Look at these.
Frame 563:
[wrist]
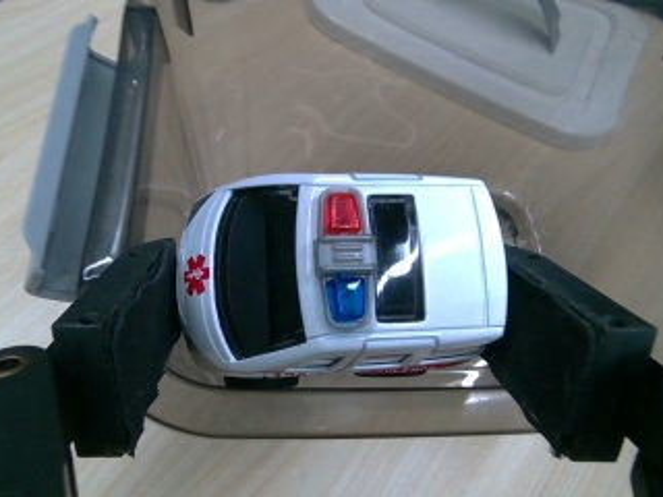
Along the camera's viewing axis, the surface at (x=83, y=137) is 12.2 centimetres out.
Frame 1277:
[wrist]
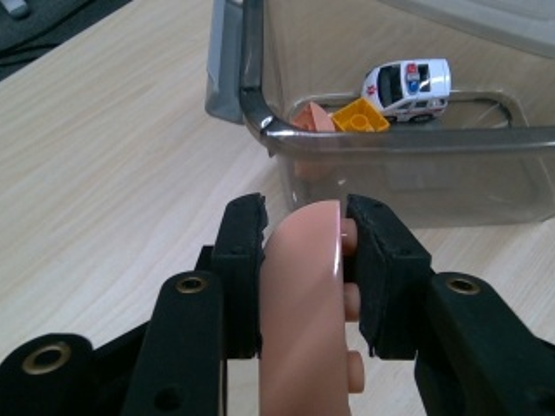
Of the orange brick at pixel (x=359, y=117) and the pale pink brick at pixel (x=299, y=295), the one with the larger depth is the orange brick.
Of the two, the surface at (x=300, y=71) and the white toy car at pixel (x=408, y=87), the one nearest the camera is the white toy car at pixel (x=408, y=87).
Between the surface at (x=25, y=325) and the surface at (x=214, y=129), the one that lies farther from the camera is the surface at (x=214, y=129).
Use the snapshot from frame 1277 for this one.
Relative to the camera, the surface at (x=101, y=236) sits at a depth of 28.0 centimetres.
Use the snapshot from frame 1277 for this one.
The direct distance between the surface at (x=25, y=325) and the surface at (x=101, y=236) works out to 7.6 centimetres.
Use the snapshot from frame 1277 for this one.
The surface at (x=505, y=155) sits 15.2 centimetres from the camera.
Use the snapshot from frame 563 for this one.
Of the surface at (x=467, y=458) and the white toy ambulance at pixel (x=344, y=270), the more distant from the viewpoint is the surface at (x=467, y=458).
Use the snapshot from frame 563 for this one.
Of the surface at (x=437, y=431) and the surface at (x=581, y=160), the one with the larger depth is the surface at (x=581, y=160).
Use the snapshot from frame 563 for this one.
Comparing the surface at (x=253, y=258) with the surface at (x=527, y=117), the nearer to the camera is the surface at (x=253, y=258).
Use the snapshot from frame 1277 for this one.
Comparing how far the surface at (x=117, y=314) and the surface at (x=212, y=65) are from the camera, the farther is the surface at (x=117, y=314).
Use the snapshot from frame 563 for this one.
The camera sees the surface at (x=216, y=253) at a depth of 8.0 centimetres.
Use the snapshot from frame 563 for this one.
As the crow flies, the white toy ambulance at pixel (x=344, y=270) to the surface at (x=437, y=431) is 18.6 centimetres.
